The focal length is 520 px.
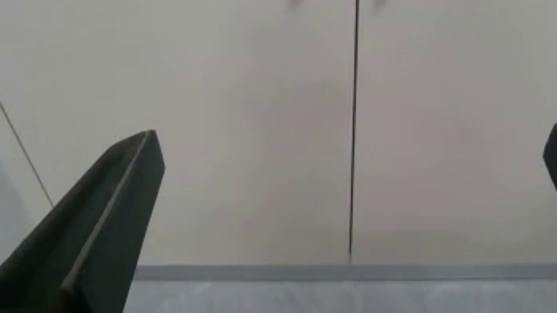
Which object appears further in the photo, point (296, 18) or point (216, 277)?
point (216, 277)

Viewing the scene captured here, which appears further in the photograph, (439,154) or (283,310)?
(283,310)

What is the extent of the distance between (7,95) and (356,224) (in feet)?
1.455

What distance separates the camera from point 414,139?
589 mm

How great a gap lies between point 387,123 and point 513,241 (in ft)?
0.961

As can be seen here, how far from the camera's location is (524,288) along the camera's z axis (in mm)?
821

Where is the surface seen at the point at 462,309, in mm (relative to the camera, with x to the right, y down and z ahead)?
(295, 245, 808)

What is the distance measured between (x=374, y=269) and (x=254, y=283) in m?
0.201

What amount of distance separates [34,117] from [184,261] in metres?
0.292

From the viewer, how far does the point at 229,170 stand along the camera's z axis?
63.7 cm

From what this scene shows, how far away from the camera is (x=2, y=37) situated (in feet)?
1.738

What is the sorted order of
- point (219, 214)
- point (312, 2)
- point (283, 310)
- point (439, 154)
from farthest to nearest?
point (283, 310), point (219, 214), point (439, 154), point (312, 2)

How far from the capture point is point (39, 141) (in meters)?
0.620

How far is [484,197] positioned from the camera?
2.123 feet

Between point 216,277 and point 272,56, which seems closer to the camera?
point 272,56

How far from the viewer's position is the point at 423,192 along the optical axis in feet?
2.127

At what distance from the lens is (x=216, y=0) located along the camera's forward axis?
0.487 m

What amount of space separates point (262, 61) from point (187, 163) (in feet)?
0.572

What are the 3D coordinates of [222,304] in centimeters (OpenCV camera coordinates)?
(-9.0, 23.8, 84.1)

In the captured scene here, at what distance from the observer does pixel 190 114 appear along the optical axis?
58.0cm

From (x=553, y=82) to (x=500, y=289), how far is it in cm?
42.9

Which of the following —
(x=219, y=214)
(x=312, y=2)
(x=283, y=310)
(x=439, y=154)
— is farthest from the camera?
(x=283, y=310)

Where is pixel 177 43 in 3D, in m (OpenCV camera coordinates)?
(-0.099, -0.111, 0.521)
